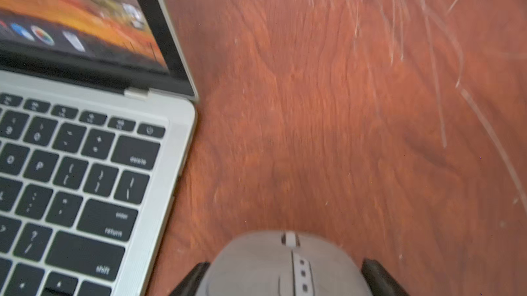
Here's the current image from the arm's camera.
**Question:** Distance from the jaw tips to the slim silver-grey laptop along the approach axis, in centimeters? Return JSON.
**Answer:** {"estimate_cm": 7.6}

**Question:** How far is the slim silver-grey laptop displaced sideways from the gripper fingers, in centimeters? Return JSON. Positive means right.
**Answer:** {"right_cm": -12.6}

